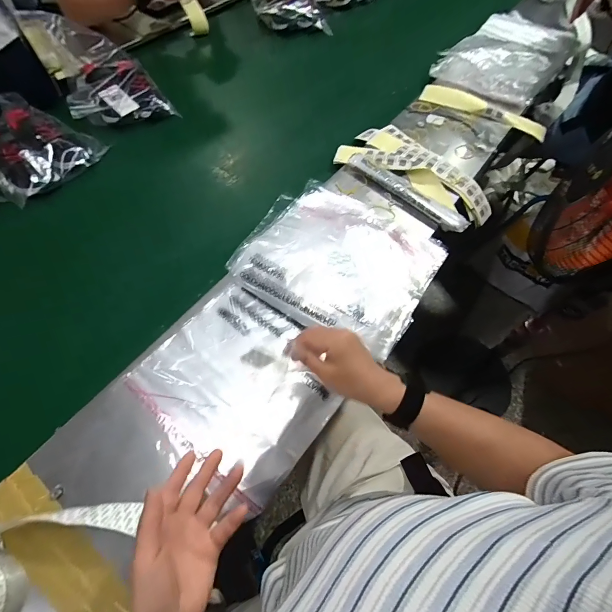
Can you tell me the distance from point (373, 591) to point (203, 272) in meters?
0.509

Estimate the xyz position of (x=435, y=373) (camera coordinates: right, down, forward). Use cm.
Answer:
(52.3, 27.1, 134.7)

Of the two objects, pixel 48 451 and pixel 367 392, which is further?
pixel 48 451

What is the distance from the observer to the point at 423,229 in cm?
62.3

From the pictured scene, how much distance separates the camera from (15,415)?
796 millimetres

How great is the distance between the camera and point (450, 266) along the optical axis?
139.2 centimetres

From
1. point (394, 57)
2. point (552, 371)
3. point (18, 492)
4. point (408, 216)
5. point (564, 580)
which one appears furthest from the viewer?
point (552, 371)

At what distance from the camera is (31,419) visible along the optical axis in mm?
821

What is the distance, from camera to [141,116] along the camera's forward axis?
0.792 m

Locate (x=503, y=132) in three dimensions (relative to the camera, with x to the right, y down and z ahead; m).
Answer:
(0.466, -0.410, 0.788)

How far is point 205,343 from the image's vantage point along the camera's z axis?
0.500 m

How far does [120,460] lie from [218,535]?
183 mm

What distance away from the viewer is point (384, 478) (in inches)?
18.66

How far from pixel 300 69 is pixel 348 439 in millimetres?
990

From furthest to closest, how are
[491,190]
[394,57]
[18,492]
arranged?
[491,190], [394,57], [18,492]

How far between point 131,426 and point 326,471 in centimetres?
30.6

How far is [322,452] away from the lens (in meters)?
0.562

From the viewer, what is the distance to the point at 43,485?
0.414 metres

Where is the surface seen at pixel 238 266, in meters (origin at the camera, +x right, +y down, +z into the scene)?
(-0.109, -0.064, 0.539)

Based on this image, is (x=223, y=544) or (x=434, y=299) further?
(x=434, y=299)

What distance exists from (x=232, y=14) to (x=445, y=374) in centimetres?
150.4

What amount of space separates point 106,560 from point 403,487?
0.366 metres

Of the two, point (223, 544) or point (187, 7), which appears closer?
point (223, 544)
